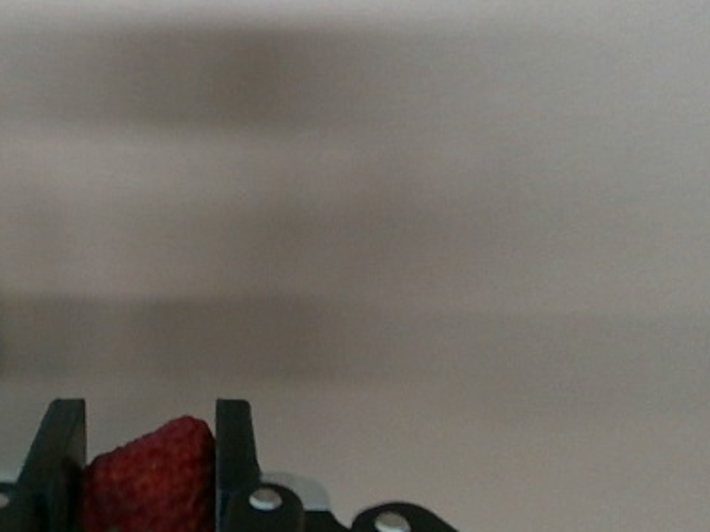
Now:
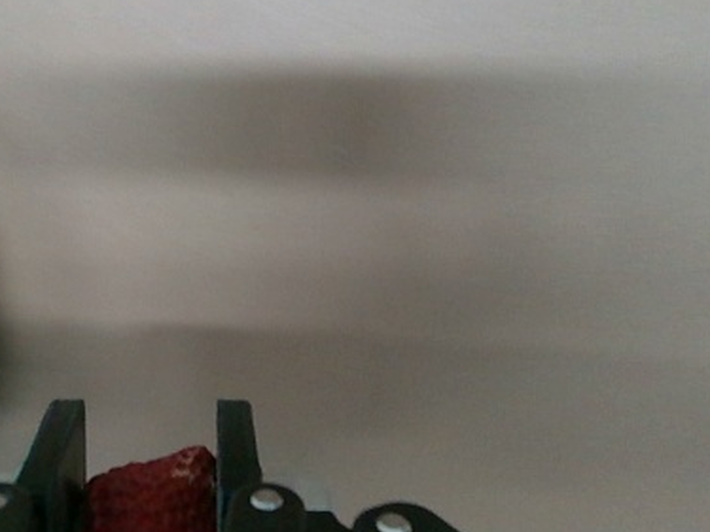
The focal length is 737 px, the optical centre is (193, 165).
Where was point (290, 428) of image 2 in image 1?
[268, 389]
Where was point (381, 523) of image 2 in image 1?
on the gripper
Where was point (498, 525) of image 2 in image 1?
[461, 467]
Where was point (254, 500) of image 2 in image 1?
on the gripper
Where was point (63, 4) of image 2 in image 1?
out of view
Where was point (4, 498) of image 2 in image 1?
on the gripper
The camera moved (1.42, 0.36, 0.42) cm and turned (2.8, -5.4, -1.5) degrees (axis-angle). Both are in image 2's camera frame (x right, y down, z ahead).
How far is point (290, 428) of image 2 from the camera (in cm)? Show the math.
Same point in image 1: (268, 389)
Lens distortion: small
Corrected for the turn = (268, 389) rotated by (-2.8, 5.4, 1.5) degrees = (334, 435)
Disparity in x = 334 − 290 = 44 px
Pixels from centre = 334 − 193 = 141 px
Depth = (focal length × move right − pixels from centre × move ahead) ÷ disparity = (737 × 1.42 − 141 × 0.42) ÷ 44 = (1046.54 − 59.22) ÷ 44 = 987.32 ÷ 44 = 22.4 cm
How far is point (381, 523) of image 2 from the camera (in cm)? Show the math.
Same point in image 1: it moves with the camera, so can't triangulate
Depth by eye ≈ 10.9 cm
